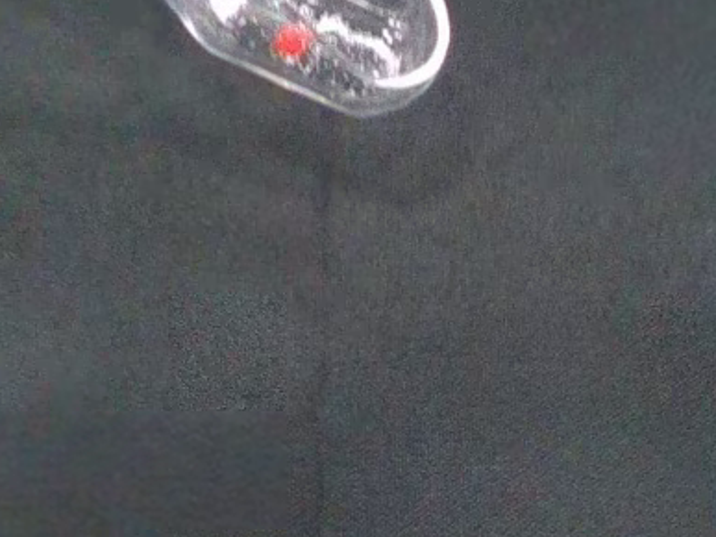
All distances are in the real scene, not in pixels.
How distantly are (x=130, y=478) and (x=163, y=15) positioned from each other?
0.338ft

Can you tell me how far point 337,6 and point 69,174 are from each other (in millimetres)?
67

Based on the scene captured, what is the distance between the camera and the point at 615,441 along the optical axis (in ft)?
0.736

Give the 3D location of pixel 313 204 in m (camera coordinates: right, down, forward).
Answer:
(-0.009, -0.013, 0.237)

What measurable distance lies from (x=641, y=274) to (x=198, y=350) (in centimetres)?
9.5

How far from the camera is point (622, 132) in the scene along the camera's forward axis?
25.5 cm

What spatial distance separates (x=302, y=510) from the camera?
21.1 cm

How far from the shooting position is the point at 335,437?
21.7 centimetres

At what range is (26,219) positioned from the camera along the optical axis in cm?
22.7

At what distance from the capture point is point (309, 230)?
235mm

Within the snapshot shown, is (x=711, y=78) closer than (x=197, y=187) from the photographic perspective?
No

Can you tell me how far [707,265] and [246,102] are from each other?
0.106 metres

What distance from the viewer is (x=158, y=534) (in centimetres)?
20.6

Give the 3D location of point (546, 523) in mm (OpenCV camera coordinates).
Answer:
(36, 49, 216)

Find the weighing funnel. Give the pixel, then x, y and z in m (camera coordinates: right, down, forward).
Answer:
(341, 4), at (-0.004, -0.058, 0.246)

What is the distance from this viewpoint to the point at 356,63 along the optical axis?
9.66 inches

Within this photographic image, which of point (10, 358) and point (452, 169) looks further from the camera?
point (452, 169)
